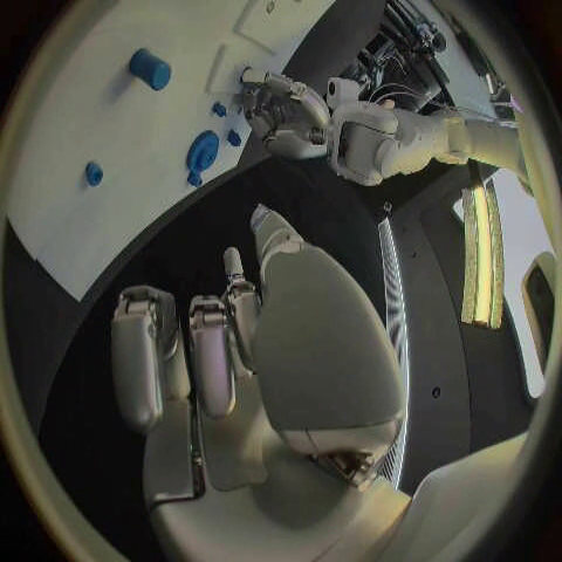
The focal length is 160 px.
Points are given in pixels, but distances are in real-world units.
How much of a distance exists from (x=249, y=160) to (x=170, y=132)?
33.6 cm

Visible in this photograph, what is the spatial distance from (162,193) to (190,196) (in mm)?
90

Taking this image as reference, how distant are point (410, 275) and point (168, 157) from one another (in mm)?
2095

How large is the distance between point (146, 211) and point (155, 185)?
3.6cm

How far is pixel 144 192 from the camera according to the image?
14.8 centimetres

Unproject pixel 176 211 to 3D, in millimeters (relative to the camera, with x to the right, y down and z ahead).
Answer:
(-196, -109, 258)

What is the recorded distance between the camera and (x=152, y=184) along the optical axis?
154mm

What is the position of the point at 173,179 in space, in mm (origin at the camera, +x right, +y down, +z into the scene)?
(-156, -123, 189)

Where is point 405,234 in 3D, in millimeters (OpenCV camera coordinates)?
(1826, -528, 1755)

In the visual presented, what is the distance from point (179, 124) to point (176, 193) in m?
0.109

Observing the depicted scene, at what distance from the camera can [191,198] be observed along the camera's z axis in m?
0.278

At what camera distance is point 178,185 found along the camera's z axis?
0.688 ft

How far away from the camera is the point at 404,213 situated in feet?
6.440

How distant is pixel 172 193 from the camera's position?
0.685 ft

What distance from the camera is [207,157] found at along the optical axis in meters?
0.201

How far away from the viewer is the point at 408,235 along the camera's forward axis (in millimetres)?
1709

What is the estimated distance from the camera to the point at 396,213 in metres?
2.128
